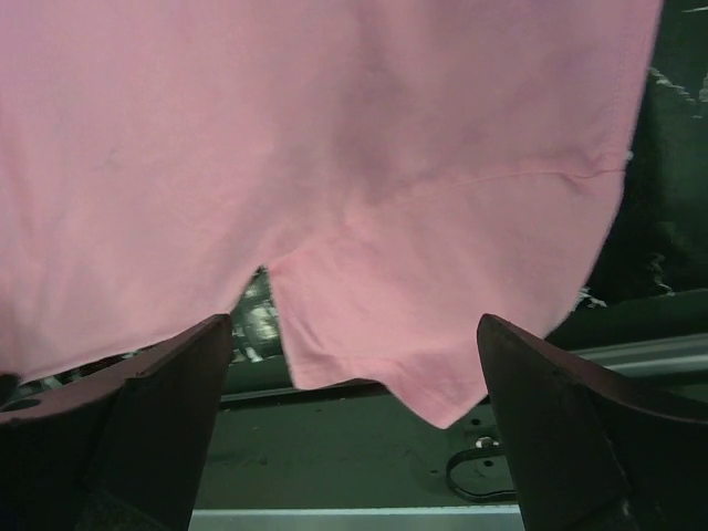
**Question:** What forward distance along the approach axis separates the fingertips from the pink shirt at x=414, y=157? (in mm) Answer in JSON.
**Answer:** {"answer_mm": 118}

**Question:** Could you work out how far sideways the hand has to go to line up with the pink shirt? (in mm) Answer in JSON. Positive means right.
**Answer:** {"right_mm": 33}

